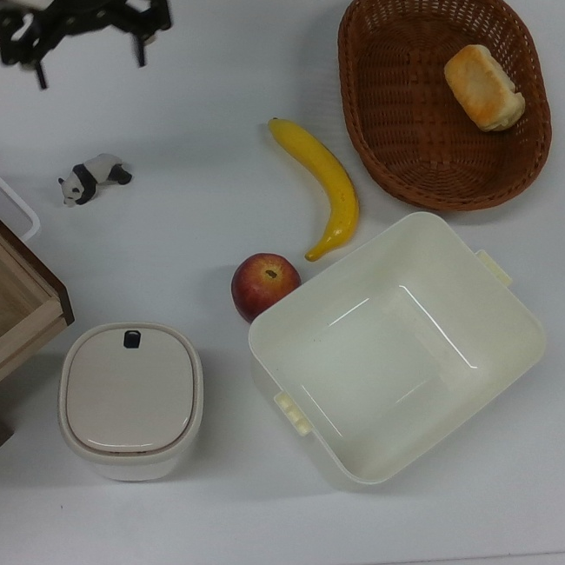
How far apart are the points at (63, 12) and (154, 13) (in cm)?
8.8
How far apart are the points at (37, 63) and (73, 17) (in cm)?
6.4
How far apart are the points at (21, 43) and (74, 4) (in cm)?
9.4
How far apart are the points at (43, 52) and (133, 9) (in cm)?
8.8
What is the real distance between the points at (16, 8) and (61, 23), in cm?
3.6
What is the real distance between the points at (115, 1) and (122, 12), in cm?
3.1
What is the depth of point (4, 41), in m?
0.629
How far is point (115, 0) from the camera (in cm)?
63.2
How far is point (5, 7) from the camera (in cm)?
60.9
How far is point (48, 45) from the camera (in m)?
0.642
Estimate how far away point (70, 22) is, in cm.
62.4
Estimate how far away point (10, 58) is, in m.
0.648
